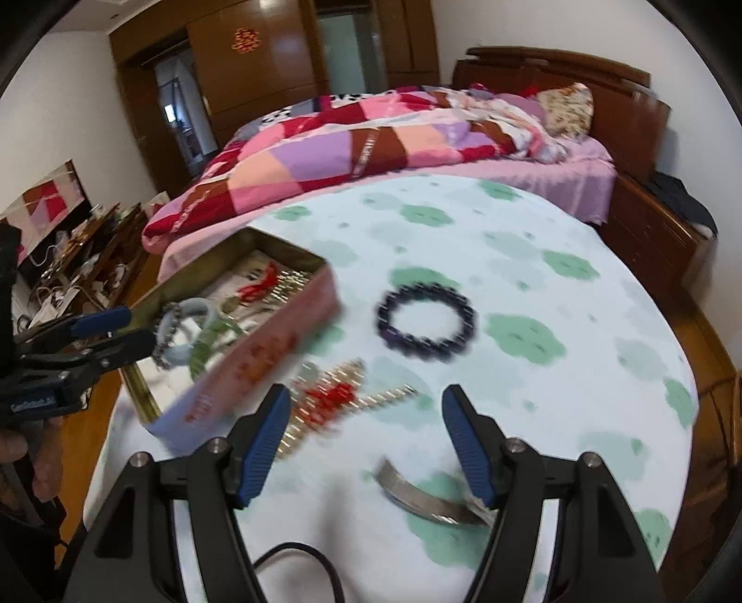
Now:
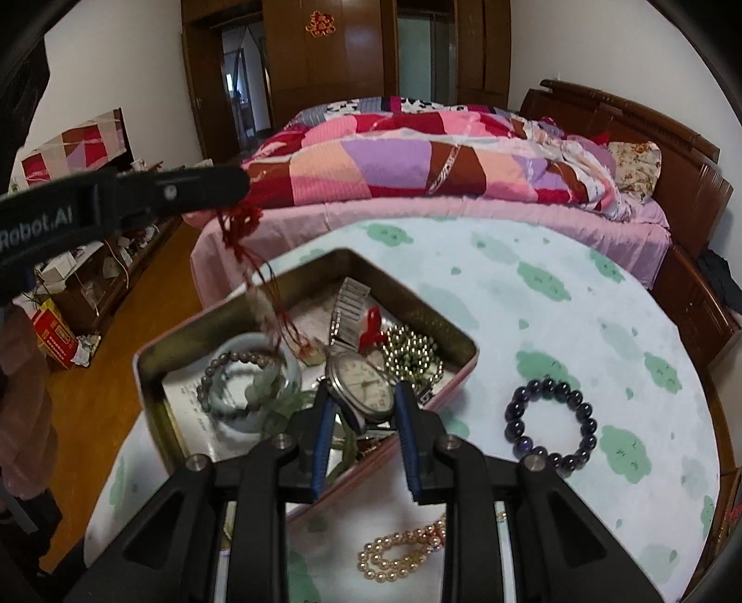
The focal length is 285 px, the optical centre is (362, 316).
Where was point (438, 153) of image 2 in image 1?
[358, 138]
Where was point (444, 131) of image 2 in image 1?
[365, 118]
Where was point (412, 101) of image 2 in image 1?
[341, 96]
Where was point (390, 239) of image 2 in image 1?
[292, 216]
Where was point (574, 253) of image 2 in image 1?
[463, 187]
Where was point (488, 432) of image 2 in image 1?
[360, 331]
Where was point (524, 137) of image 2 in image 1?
[448, 106]
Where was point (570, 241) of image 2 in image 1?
[464, 180]
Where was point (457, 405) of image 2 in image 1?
[334, 316]
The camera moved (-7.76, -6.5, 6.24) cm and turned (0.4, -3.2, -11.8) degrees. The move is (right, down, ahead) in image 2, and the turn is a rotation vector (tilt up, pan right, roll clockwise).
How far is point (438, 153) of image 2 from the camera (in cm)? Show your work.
Same point in image 1: (358, 138)
Lens distortion: too large to triangulate
Depth by eye ≈ 70.7 cm
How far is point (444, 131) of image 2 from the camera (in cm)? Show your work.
Same point in image 1: (365, 118)
Lens distortion: too large to triangulate
Depth by eye ≈ 85.3 cm
